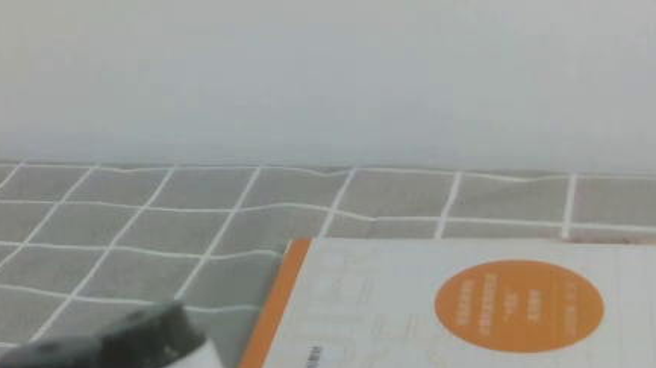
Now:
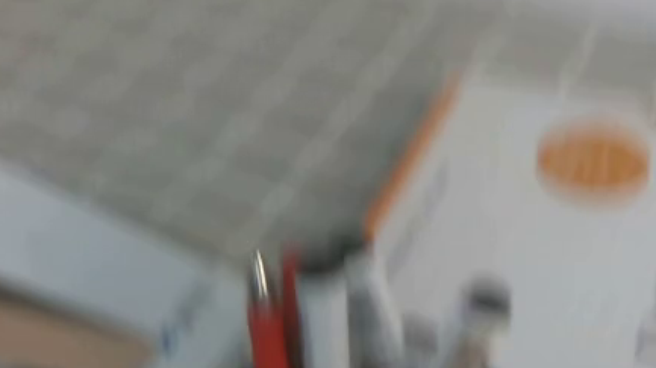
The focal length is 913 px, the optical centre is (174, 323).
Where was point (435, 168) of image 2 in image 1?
[302, 349]
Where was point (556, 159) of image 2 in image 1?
[466, 311]
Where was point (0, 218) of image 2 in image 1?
out of view
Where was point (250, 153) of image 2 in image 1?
out of view
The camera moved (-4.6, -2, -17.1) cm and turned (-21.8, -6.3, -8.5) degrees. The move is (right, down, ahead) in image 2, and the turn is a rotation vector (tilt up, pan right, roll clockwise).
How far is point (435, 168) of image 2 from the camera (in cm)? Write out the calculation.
Same point in image 1: (302, 349)
Lens distortion: small
Corrected for the turn = (302, 349) rotated by (21.8, 6.3, 8.5) degrees = (440, 14)
Parallax in y = 14 − 168 = -154 px
Pixels from centre = 14 − 323 = -309 px
Depth = (focal length × move down − pixels from centre × move ahead) / parallax = (913 × (-2) − (-309) × (-17.1)) / (-154) = (-1826 − 5283.9) / (-154) = -7109.9 / (-154) = 46.2 cm
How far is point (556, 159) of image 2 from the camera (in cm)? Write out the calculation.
Same point in image 1: (466, 311)
Lens distortion: small
Corrected for the turn = (466, 311) rotated by (21.8, 6.3, 8.5) degrees = (635, -5)
Parallax in y = -5 − 159 = -164 px
Pixels from centre = -5 − 323 = -328 px
Depth = (focal length × move down − pixels from centre × move ahead) / parallax = (913 × (-2) − (-328) × (-17.1)) / (-164) = (-1826 − 5608.8) / (-164) = -7434.8 / (-164) = 45.3 cm
